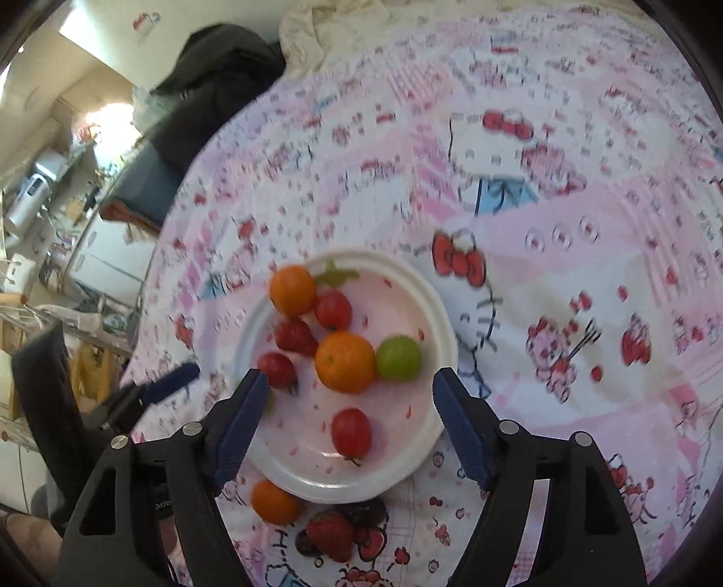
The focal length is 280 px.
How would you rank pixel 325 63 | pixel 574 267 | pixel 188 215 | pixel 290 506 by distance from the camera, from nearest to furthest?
pixel 574 267 < pixel 290 506 < pixel 188 215 < pixel 325 63

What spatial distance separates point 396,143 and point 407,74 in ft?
0.56

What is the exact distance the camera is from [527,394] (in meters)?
0.14

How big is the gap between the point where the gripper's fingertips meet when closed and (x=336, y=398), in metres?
0.09

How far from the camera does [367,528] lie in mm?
146

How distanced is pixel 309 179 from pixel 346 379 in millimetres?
250

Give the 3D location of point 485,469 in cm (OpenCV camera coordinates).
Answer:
(3.8, 4.7, 6.1)

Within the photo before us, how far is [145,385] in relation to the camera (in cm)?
17.3

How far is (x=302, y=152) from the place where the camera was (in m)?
0.35

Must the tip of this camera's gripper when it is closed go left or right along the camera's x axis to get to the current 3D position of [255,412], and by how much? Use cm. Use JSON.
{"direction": "left", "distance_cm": 3.8}

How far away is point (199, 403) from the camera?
0.27m

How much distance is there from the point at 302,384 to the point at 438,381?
0.15m

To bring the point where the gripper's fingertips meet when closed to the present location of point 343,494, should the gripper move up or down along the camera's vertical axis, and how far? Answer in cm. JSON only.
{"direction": "down", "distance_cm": 9.2}

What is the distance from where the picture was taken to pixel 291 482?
0.569 feet

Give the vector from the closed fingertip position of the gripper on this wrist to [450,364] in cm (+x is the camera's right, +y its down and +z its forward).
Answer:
(5.8, 0.2, 2.6)

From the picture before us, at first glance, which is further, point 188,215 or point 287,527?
point 188,215

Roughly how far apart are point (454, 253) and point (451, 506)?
0.17 meters

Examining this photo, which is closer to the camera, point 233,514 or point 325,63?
point 233,514

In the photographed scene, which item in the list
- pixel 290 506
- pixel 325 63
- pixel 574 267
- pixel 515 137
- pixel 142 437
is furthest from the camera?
pixel 325 63

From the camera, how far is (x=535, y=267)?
0.15 meters

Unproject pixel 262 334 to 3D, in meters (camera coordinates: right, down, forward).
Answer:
(-0.084, 0.033, 0.256)

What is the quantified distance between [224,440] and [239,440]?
0.034 ft

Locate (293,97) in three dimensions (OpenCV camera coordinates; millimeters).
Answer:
(-133, -468, 510)

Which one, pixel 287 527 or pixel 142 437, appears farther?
pixel 142 437

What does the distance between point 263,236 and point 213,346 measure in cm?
14.1

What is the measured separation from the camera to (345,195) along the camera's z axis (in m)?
0.27

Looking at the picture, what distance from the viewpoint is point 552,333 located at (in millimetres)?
137
